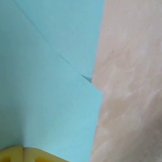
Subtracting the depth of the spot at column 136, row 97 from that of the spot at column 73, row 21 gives -0.083 m.
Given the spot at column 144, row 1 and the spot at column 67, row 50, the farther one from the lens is the spot at column 144, row 1.
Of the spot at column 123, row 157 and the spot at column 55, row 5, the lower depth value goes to the spot at column 55, row 5.
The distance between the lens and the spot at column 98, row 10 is 0.096 m.
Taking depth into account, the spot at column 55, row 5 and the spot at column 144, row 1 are 0.058 m apart.
